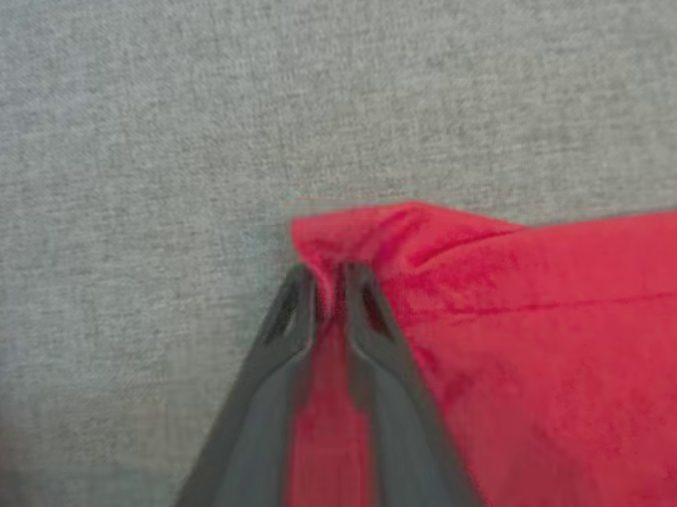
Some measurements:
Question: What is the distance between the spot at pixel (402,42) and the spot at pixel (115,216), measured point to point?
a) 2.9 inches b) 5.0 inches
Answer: a

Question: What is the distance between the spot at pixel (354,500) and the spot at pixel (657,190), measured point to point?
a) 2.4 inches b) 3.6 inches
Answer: b

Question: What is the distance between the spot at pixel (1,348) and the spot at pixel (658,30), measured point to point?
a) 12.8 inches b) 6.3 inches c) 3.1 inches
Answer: b

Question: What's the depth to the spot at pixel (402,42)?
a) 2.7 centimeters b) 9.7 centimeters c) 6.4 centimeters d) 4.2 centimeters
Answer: b

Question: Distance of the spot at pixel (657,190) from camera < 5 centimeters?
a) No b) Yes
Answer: a

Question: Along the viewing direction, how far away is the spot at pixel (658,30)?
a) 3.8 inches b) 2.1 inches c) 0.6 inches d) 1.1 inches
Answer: a

